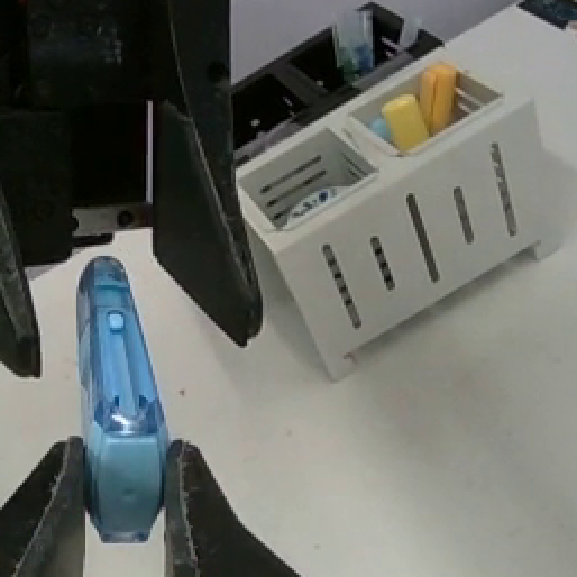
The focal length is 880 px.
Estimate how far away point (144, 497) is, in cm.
13.8
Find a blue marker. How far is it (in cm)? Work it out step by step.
Position in the image: (124, 420)
Edge pixels: (84, 402), (157, 397)
Apparent size = √((157 − 84)² + (402 − 397)²) = 73 px
Real size ≈ 1.2 cm
Distance = focal length × real size / apparent size = 880 × 1.2 / 73 = 14.5 cm
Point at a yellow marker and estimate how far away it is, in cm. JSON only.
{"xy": [403, 115], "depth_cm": 57.7}
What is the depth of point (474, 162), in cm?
55.6
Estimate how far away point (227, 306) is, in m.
0.242
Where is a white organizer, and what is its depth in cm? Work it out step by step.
Position in the image: (394, 230)
Edge pixels: (282, 277), (537, 125)
Apparent size = √((537 − 282)² + (277 − 125)²) = 297 px
Real size ≈ 18.7 cm
Distance = focal length × real size / apparent size = 880 × 18.7 / 297 = 55.4 cm
